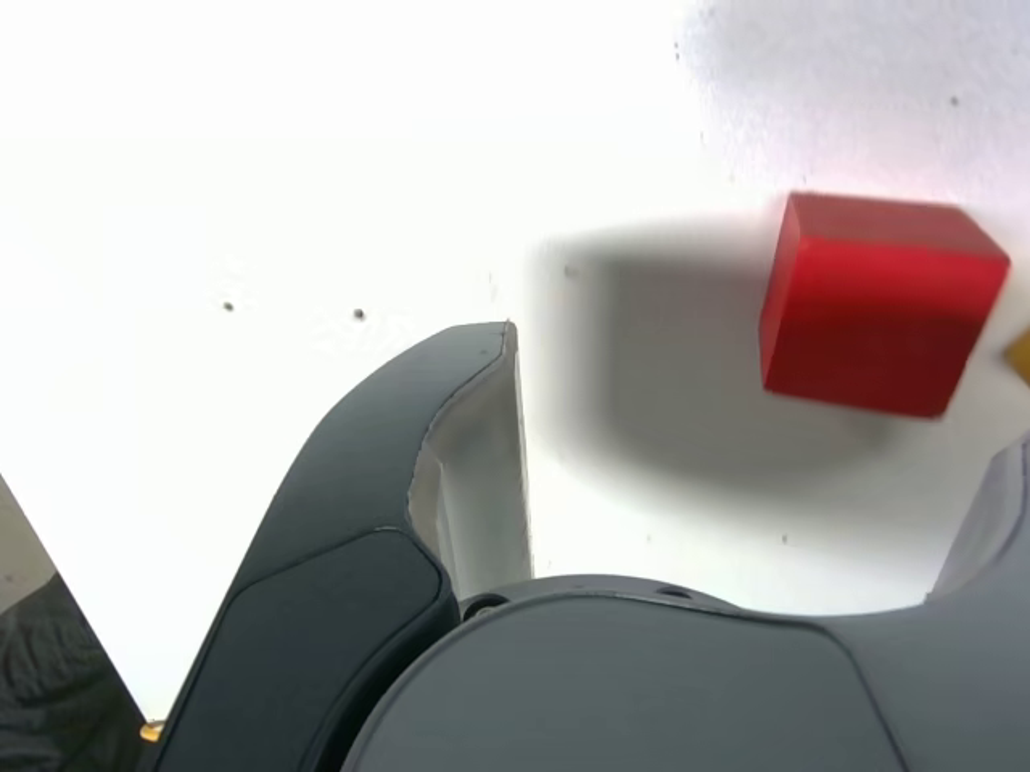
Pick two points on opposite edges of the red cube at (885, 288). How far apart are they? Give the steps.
Actual size ≈ 5.2 cm
Opposite edges: (864, 408), (901, 202)
Apparent size = √((901 - 864)² + (408 - 202)²) = 209 px
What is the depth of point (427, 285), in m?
0.21
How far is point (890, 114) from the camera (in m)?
0.15
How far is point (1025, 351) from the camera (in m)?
0.17
